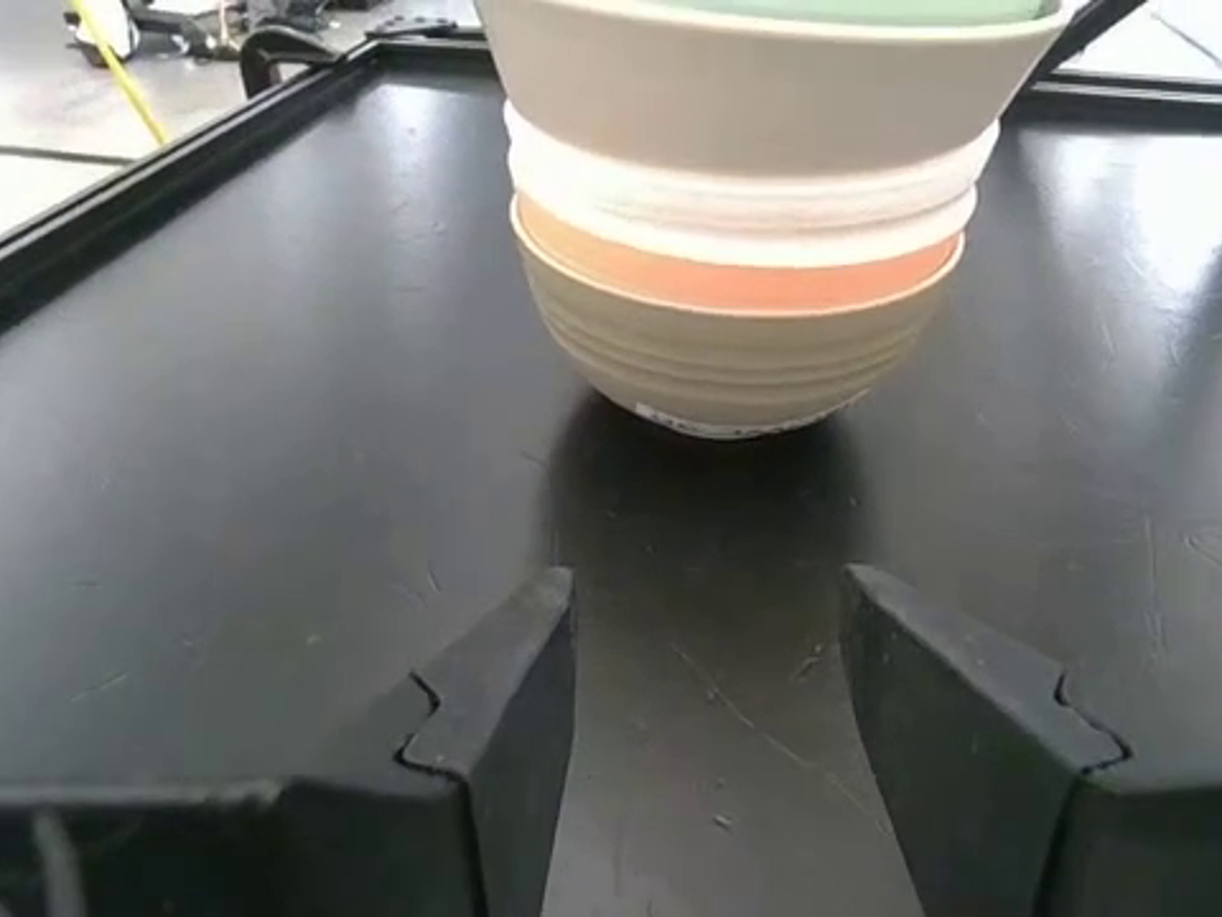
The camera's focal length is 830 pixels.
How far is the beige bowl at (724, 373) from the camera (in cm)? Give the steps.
Real size ≈ 11.7 cm
Edges: (544, 317), (909, 348)
Size in pixels = √((909 − 544)² + (348 − 317)²) = 366 px
Depth = focal length × real size / size in pixels = 830 × 11.7 / 366 = 26.5 cm
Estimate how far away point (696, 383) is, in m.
0.249
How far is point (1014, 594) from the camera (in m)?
0.251
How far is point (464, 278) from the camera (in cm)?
40.3
